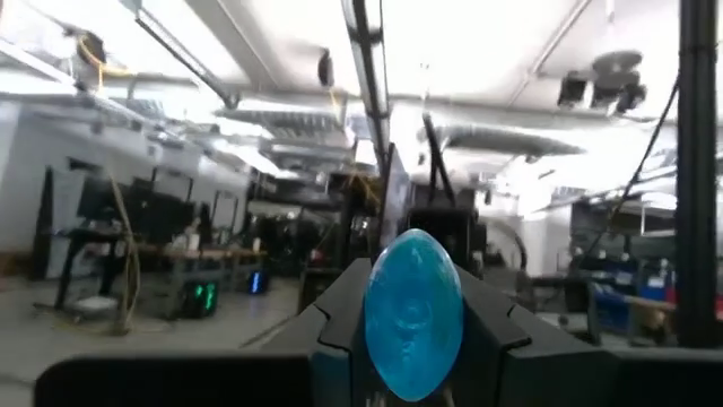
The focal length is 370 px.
What's the z-distance of the cap near (412, 340) from the camera? Answer in a sentence. From where the picture was taken, the cap near (412, 340) is about 0.08 m away.
Measure the straight-line distance from the point at (625, 245) to the cap near (412, 340). Answer in a sentence. Measured point to point, the point at (625, 245) and the cap near (412, 340) are 6.15 m apart.
Nearer to camera: the point at (78, 327), or the point at (270, 169)? Answer in a sentence. In the depth comparison of the point at (78, 327) and the point at (270, 169), the closer one is the point at (78, 327).
Nearer to camera: the point at (494, 312), or the point at (41, 118)? Answer in a sentence. Of the point at (494, 312) and the point at (41, 118), the camera is closer to the point at (494, 312).
The point at (625, 245) closer than 2 m to the lens? nope
What is the depth value of the point at (31, 282)? Answer in a sentence. The point at (31, 282) has a depth from the camera of 4.49 m.
